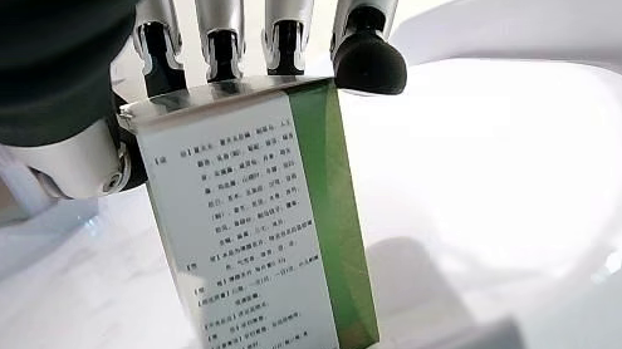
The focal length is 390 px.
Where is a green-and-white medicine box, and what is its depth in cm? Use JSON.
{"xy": [265, 245], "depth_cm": 7.8}
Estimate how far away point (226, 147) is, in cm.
7.2
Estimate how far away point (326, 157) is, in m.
0.08
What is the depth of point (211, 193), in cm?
7.2
